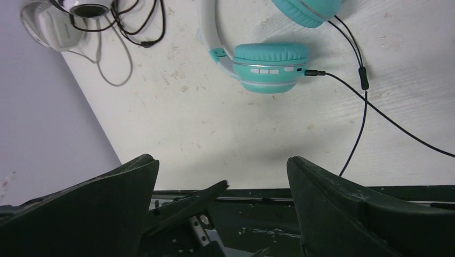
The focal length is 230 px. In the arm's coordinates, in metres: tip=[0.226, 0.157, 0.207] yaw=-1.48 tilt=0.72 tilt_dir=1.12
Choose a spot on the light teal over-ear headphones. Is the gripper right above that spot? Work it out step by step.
Light teal over-ear headphones: pixel (268, 64)
Spot straight below the gripper: (319, 77)
Error right in the image ≈ -0.036 m
Error up in the image ≈ 0.026 m
Image right, in the arm's axes = (cos(yaw), sin(yaw)) = (cos(-1.48), sin(-1.48)) = (0.091, -0.996)
Image up, in the arm's axes = (-sin(yaw), cos(yaw)) = (0.996, 0.091)
Move = error right × image right + error up × image up = -0.036 × (0.091, -0.996) + 0.026 × (0.996, 0.091) = (0.023, 0.038) m
New position = tip + move = (0.226, 0.157) + (0.023, 0.038) = (0.249, 0.195) m
Length of the move = √(0.023² + 0.038²) = 0.044 m
Lined up (within 0.02 m)? 0.044 ≥ 0.02, so no
